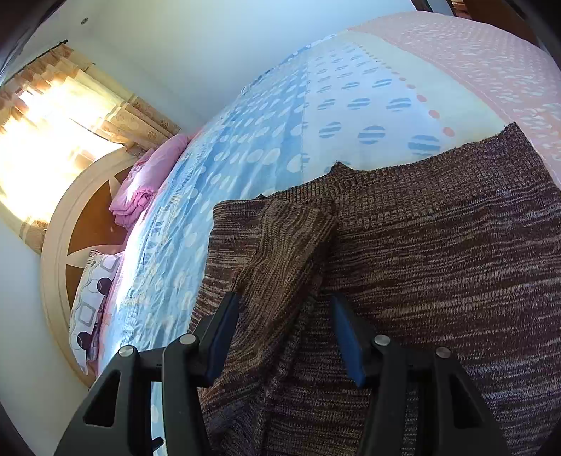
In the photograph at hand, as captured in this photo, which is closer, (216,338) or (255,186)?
(216,338)

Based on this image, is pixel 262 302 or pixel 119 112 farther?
pixel 119 112

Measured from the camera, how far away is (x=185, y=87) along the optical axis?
1.768 metres

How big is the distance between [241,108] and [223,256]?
659 mm

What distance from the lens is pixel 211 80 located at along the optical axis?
1719mm

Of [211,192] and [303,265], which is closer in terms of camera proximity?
[303,265]

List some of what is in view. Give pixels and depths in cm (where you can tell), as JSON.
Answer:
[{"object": "round headboard", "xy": [54, 245]}, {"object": "bright curtained window", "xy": [50, 139]}, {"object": "sheet", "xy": [244, 146], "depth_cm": 40.0}, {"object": "folded pink blanket", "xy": [139, 184], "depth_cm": 94.2}, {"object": "patterned pillow", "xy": [93, 297]}, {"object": "sleeve", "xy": [291, 238], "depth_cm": 13.9}]

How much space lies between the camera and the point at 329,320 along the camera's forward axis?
0.369 feet

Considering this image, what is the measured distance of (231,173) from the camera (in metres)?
0.370

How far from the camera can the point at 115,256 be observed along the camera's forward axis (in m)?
0.783

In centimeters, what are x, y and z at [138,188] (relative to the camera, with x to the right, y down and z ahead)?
(-71.4, -21.1, 91.8)

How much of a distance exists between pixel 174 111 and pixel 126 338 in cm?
212.4

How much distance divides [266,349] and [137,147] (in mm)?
1720

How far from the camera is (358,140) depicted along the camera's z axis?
197 mm

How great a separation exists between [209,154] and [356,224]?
522 mm

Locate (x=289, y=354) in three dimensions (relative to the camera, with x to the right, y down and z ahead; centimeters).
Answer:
(0.5, 7.1, 10.7)

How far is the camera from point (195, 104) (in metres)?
1.932

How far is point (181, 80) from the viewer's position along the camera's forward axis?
1695 mm
